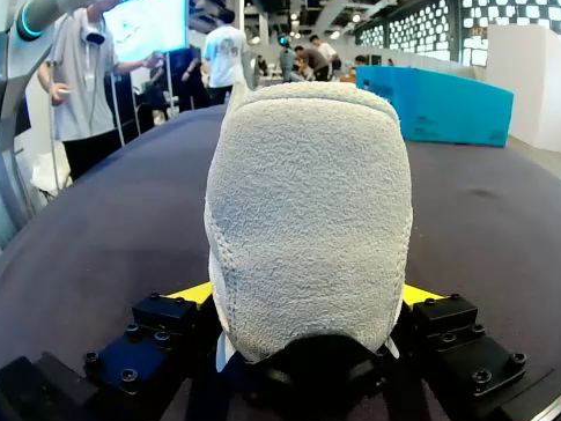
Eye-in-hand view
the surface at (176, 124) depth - 67 centimetres
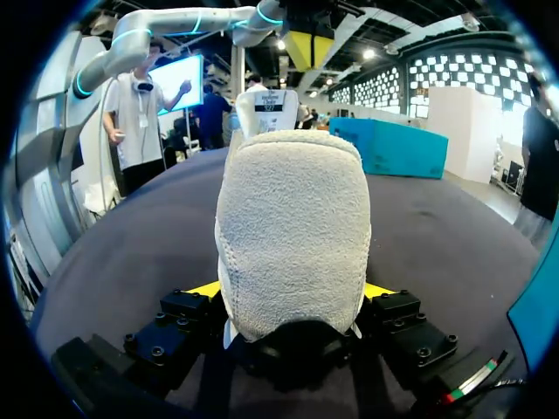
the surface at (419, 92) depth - 373 centimetres
